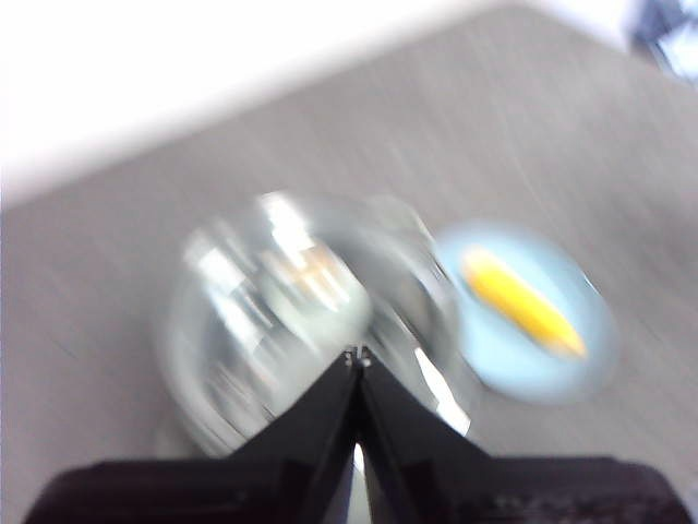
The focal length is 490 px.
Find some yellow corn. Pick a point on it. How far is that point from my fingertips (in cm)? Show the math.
Where the fingertips would meet: pixel (356, 362), depth ≈ 13.3 cm
Yellow corn: pixel (495, 284), depth ≈ 56.3 cm
Ahead = object depth − fingertip depth = 56.3 − 13.3 = 43.0 cm
Right of the fingertips ≈ 15.8 cm
Down from the fingertips ≈ -0.2 cm
Straight-line distance = √(ahead² + right² + down²) = √(43.0² + 15.8² + (-0.2)²) = 45.8 cm
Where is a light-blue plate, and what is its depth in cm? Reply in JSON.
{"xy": [509, 362], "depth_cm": 53.0}
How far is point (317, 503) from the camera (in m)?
0.078
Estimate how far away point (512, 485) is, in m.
0.053
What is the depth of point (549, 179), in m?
0.731
